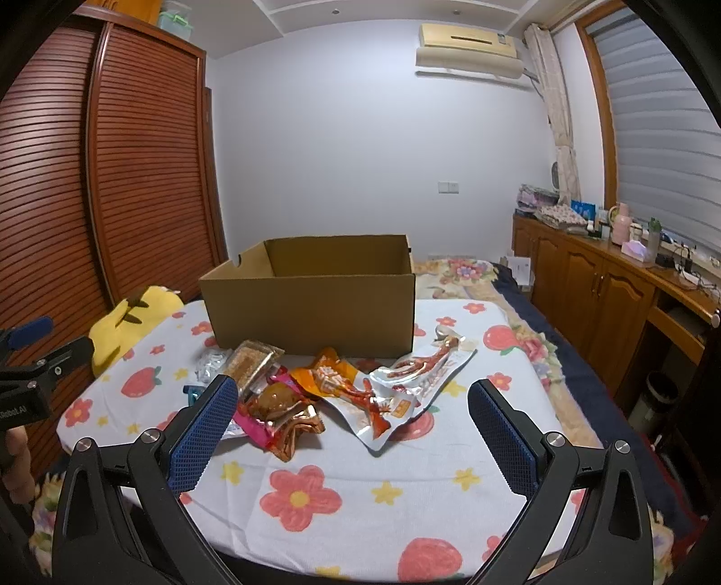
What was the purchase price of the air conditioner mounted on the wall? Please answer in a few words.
The photo cannot tell.
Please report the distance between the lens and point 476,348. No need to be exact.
about 370 mm
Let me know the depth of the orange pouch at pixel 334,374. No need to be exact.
about 320 mm
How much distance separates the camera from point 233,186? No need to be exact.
about 2114 mm
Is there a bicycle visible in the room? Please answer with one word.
No
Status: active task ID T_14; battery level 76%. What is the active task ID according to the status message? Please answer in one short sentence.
The active task ID is T_14.
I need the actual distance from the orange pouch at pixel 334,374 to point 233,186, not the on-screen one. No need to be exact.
about 2318 mm
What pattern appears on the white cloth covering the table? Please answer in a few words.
Flowers and strawberries
